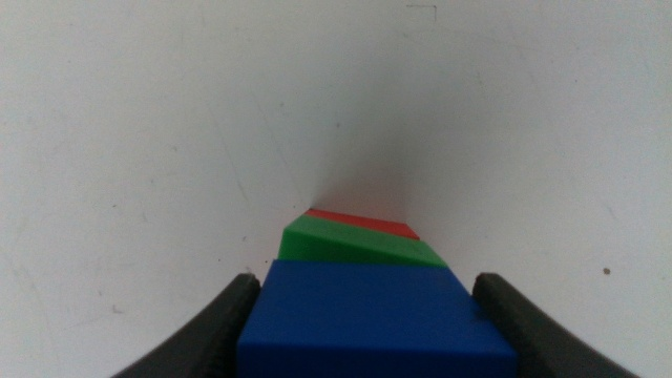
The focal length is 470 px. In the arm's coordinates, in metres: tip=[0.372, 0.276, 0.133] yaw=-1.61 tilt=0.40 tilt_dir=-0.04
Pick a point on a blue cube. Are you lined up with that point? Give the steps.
Blue cube: pixel (375, 321)
Spot straight below the gripper: (358, 319)
Gap right in the image ≈ 0.003 m
Gap up in the image ≈ 0.003 m
Image right, in the arm's axes = (cos(yaw), sin(yaw)) = (cos(-1.61), sin(-1.61)) = (-0.039, -0.999)
Image up, in the arm's axes = (-sin(yaw), cos(yaw)) = (0.999, -0.039)
Move = gap right × image right + gap up × image up = 0.003 × (-0.039, -0.999) + 0.003 × (0.999, -0.039) = (0.003, -0.003) m
Target = tip + move = (0.372, 0.276) + (0.003, -0.003) = (0.375, 0.273) m
Distance to move = √(0.003² + (-0.003)²) = 0.004 m
Lined up (within 0.02 m)? 0.004 < 0.02, so yes
